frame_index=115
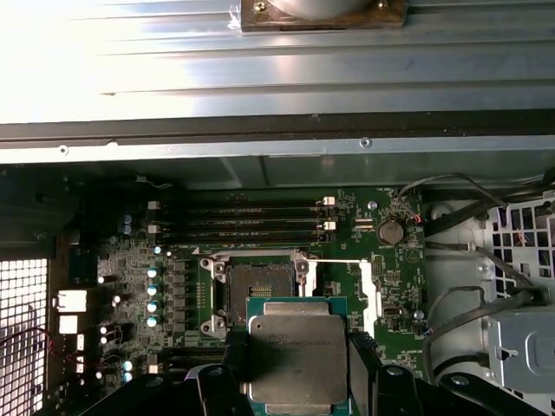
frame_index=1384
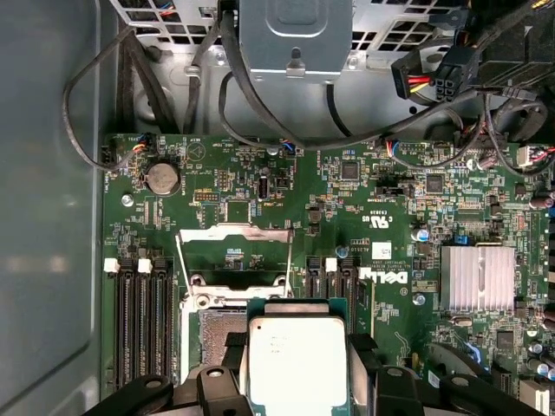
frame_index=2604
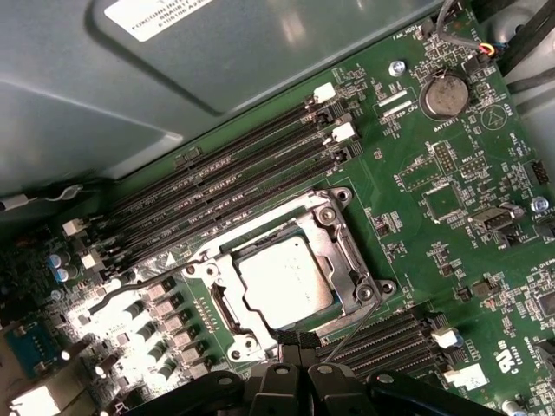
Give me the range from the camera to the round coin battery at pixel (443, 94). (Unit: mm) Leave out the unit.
166
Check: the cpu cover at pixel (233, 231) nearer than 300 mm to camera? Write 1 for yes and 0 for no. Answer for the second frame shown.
1
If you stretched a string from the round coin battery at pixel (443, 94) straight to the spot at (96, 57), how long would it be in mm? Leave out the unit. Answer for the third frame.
153
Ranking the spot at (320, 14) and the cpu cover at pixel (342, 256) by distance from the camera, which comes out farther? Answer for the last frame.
cpu cover at pixel (342, 256)
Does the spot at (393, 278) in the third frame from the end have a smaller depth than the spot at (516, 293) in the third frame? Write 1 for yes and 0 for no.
0
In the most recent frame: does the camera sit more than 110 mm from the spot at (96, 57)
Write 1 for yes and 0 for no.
0
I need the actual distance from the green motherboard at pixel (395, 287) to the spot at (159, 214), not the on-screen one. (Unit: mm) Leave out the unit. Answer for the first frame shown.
211
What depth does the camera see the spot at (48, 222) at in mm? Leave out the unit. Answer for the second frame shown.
172
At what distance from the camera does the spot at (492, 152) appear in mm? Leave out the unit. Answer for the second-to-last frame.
229
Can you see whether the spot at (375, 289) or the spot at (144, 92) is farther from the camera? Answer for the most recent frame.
spot at (375, 289)
